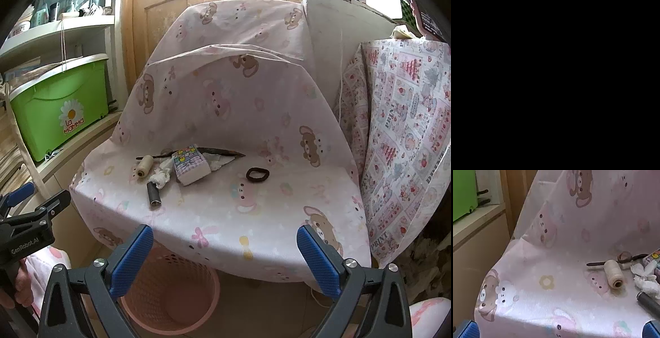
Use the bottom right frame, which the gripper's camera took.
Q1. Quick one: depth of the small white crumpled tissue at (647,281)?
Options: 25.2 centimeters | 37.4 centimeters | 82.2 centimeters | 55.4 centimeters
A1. 25.2 centimeters

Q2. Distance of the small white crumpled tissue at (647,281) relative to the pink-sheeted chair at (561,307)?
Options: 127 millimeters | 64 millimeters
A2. 127 millimeters

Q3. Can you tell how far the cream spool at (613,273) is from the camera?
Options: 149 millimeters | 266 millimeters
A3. 266 millimeters

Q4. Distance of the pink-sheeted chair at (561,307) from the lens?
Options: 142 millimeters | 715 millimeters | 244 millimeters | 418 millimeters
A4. 244 millimeters

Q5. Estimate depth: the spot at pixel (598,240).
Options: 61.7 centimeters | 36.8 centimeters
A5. 36.8 centimeters

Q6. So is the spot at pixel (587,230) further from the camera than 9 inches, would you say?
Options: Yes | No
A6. Yes

